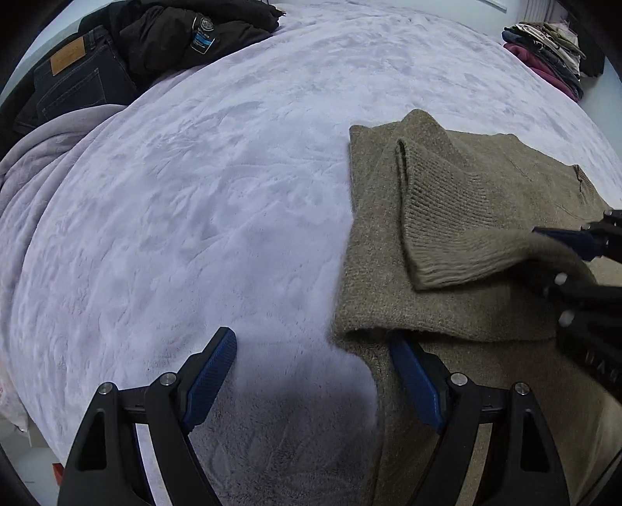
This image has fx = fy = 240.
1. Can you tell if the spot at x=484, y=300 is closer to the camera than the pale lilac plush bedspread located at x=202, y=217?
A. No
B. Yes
B. Yes
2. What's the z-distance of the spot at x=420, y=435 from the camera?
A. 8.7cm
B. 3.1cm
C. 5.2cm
A. 8.7cm
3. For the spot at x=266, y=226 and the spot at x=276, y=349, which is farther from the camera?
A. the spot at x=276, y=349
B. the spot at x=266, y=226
B. the spot at x=266, y=226
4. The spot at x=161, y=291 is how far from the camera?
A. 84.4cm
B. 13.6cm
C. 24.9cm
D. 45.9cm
B. 13.6cm
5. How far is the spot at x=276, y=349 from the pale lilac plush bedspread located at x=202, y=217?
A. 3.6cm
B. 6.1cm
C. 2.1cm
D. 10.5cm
D. 10.5cm
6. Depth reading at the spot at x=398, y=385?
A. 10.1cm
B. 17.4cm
A. 10.1cm
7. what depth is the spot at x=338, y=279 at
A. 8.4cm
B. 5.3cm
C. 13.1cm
C. 13.1cm
